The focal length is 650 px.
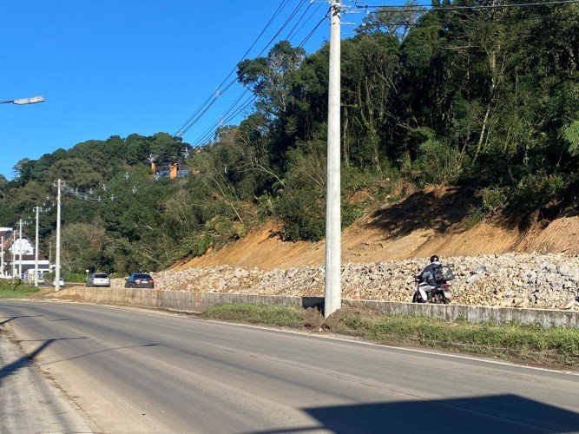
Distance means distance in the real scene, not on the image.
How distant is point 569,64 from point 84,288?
40084mm

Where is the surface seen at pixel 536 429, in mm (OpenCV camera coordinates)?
(2941, 2524, 7795)

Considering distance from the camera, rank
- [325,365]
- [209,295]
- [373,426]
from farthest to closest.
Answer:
[209,295] → [325,365] → [373,426]

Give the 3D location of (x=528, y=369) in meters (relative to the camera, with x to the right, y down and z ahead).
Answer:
(4.65, 2.97, 12.76)

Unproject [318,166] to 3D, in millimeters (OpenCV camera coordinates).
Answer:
(2088, -3705, 47704)

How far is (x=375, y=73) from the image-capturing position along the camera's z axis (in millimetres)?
47109

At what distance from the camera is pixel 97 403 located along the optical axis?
10.3m

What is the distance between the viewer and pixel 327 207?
74.4 ft

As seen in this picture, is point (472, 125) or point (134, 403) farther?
point (472, 125)

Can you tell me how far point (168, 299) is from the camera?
37107 millimetres

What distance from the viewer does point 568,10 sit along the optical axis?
2721 centimetres

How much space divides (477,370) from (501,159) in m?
21.9

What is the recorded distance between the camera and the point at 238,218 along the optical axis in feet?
188

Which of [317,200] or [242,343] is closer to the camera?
[242,343]

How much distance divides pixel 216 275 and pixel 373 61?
1893 cm

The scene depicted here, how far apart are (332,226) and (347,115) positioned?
29.4 meters

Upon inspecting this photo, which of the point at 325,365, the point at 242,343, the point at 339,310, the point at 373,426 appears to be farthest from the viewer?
the point at 339,310

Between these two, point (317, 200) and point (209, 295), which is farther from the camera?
point (317, 200)

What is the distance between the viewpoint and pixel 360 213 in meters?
42.4

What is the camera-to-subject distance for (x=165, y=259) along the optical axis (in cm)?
6491

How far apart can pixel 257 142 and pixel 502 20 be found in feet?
99.9

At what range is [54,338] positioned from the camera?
70.3 ft

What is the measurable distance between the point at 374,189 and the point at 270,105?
19.4 metres
